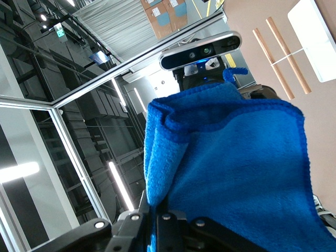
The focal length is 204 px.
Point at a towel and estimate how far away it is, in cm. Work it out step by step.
Location: (236, 178)
Edges: (144, 160), (308, 160)
Size in pixels = 308 - 144 = 164 px
True size ≈ 12.5 cm
Distance from the camera = focal length × true size / size in pixels = 204 × 12.5 / 164 = 15.5 cm
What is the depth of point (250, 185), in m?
0.153
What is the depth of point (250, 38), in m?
0.934
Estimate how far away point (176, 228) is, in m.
0.105
